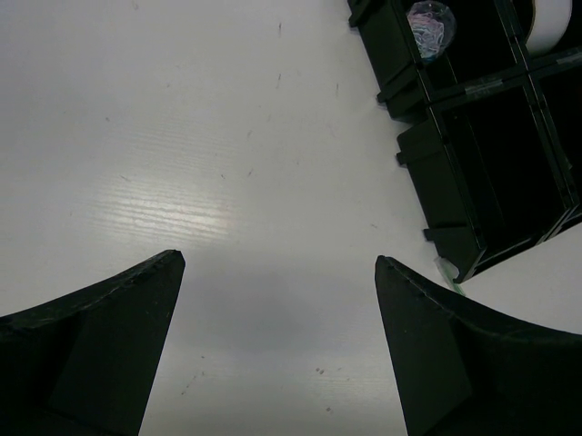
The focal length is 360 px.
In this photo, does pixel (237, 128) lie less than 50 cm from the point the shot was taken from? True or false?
True
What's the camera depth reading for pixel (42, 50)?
32.2 cm or so.
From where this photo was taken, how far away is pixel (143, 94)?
34.0 cm.
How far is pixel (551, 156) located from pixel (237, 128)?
Best guess: 31.2 cm.
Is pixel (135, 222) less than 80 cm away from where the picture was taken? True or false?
True
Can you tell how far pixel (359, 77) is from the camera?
39.3 cm from the camera.
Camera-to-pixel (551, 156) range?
About 34.9 cm.
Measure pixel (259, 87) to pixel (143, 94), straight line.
11.3 cm
